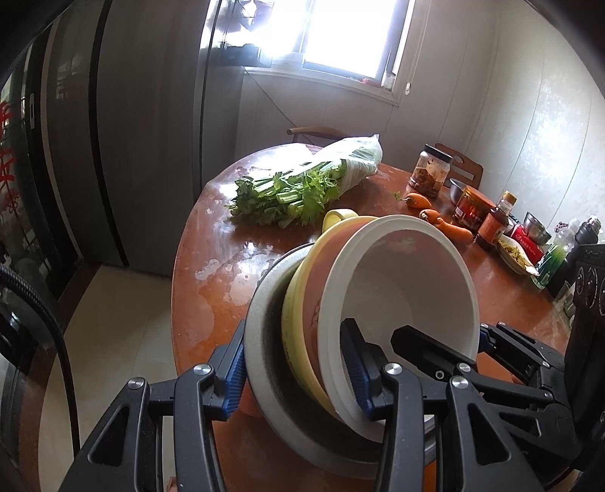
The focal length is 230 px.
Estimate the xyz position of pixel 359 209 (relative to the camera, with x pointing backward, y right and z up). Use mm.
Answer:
(-395, 106, 97)

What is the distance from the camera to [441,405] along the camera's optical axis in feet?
0.203

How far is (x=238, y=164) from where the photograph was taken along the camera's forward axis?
1.456 ft

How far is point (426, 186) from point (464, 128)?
3.928 feet

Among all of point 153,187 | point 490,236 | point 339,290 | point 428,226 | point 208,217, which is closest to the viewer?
point 339,290

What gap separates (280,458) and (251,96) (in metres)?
1.431

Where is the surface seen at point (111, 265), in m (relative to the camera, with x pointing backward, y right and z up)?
(-1.044, -1.119, -0.008)

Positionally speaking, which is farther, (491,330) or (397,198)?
(397,198)

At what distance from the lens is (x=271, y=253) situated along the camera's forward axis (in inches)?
10.38

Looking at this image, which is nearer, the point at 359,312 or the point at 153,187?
the point at 359,312

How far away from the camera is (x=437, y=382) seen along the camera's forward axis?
0.071m

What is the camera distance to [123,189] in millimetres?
724

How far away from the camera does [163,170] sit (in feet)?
2.260

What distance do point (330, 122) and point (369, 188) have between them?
3.125ft

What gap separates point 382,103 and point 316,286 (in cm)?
145.6

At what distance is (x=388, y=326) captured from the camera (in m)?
0.136

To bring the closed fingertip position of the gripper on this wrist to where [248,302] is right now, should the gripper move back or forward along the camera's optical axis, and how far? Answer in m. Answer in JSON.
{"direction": "forward", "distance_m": 0.078}

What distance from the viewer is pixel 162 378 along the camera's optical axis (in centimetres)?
73.6

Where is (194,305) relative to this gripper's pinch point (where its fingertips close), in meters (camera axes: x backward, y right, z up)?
(-0.062, -0.095, -0.003)

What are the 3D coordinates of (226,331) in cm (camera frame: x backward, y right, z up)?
(-18.3, -6.2, -5.6)

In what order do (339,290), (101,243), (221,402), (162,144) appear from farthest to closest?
1. (101,243)
2. (162,144)
3. (339,290)
4. (221,402)

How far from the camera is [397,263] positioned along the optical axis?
0.130m

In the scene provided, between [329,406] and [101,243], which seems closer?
[329,406]

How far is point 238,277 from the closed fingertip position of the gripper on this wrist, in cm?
11.8

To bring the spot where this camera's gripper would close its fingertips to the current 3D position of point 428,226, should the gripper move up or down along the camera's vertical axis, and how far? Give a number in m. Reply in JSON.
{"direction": "up", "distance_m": 0.055}

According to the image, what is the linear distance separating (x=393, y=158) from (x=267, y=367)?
5.098 feet

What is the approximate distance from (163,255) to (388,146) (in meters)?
1.436
